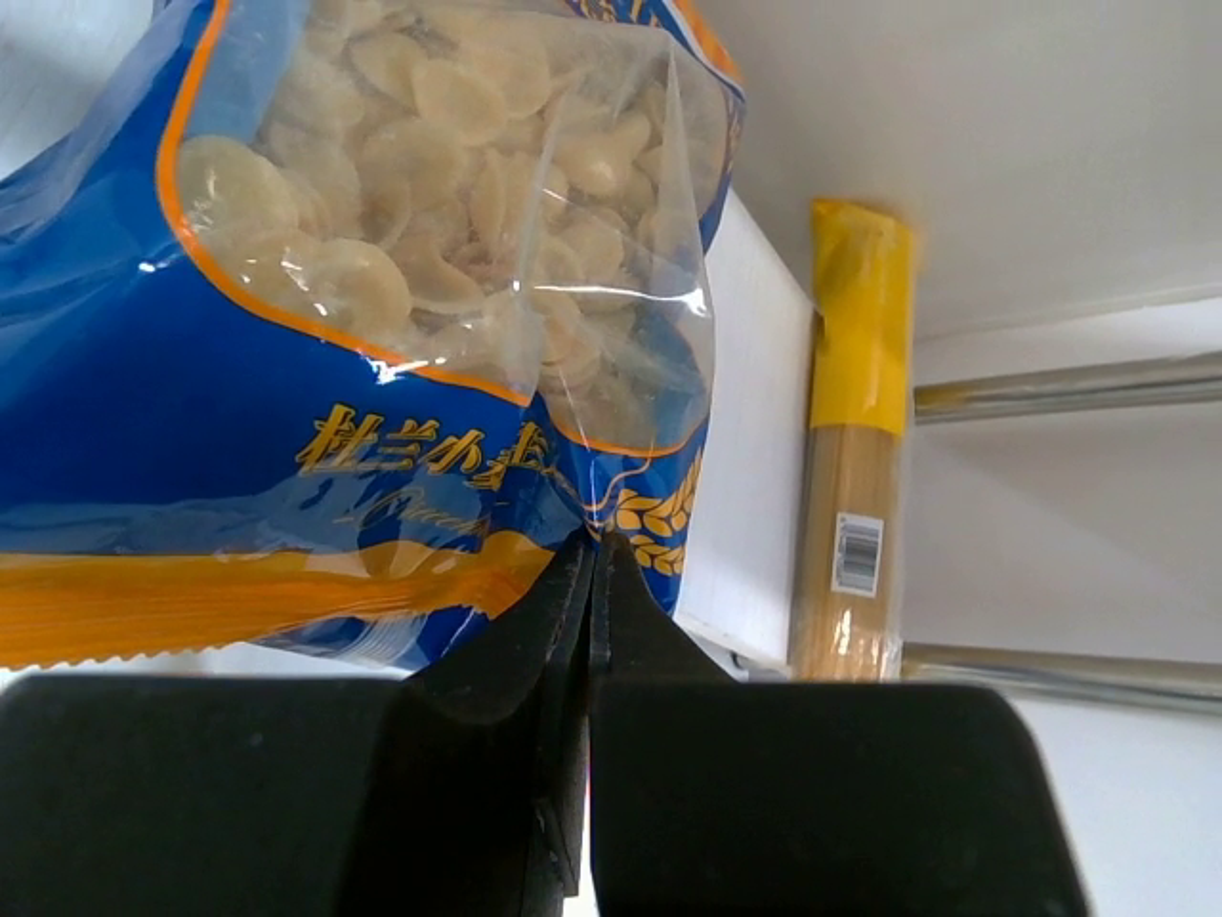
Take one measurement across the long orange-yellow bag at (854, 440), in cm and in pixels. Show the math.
Physical span ≈ 5.1 cm
Endpoints: (807, 439), (906, 442)
Span in pixels = √((906 - 807)² + (442 - 439)²) = 99 px
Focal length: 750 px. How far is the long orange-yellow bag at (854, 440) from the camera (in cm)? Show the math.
Depth = focal length × physical span / span in pixels = 750 × 5.1 / 99 = 38.6 cm
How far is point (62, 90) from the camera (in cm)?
13.4
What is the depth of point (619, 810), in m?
0.030
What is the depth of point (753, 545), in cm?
34.3
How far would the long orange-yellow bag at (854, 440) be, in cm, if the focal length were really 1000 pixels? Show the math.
Depth = focal length × physical span / span in pixels = 1000 × 5.1 / 99 = 51.5 cm
